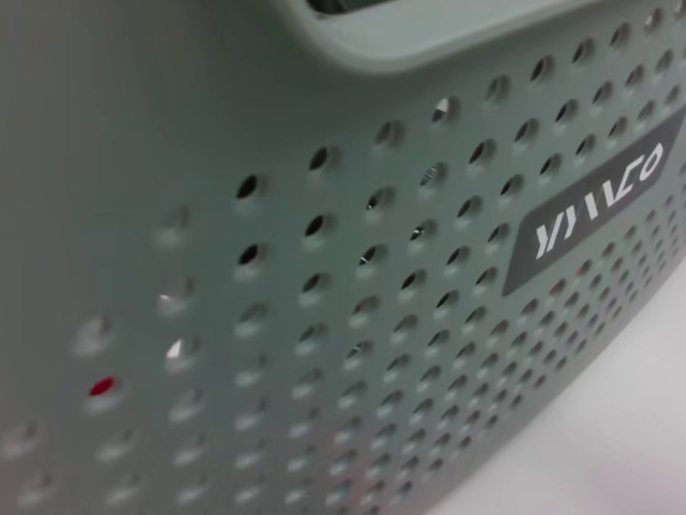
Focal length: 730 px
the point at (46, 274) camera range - 7.0 cm.
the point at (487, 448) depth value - 20.2 cm.
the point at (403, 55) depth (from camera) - 7.1 cm.
